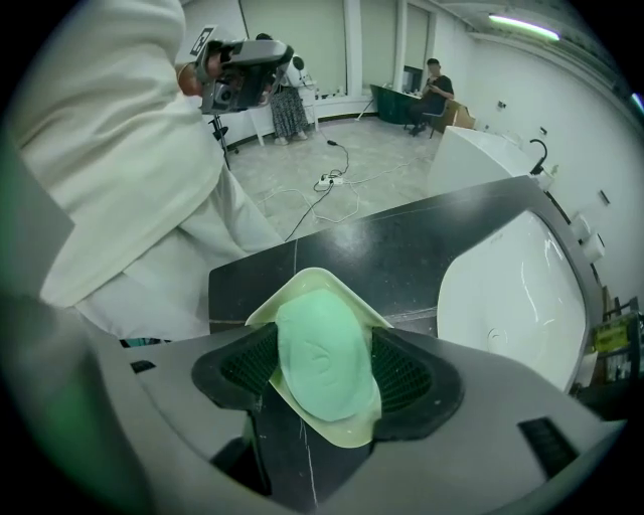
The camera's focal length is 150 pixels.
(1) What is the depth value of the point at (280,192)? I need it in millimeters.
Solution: 1405 mm
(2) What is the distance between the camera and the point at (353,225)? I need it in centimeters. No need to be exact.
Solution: 18 cm
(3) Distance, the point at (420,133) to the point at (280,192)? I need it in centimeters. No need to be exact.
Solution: 265 cm
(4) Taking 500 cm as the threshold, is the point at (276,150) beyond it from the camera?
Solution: nope
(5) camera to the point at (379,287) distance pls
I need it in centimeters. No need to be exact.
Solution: 13 cm
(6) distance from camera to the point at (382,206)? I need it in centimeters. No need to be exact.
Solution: 120 cm
